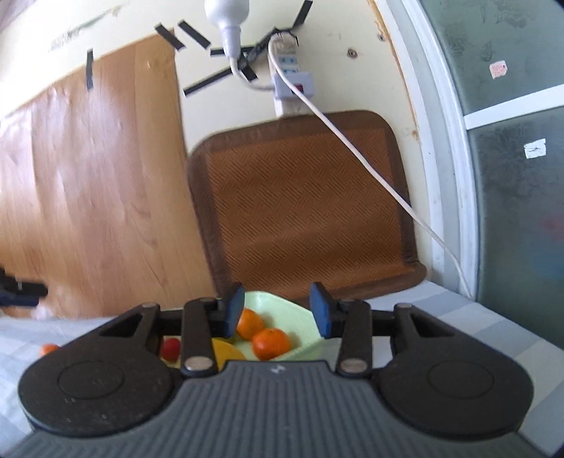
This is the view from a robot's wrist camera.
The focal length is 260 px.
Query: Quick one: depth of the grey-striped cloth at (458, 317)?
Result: 0.241 m.
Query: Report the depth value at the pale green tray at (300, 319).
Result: 0.254 m.
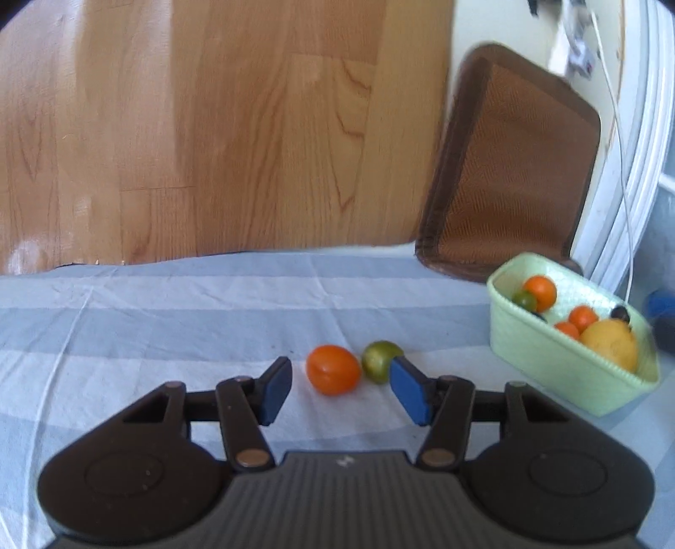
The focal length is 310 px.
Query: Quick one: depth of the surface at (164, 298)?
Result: 0.237 m.
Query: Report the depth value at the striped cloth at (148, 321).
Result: 0.207 m.
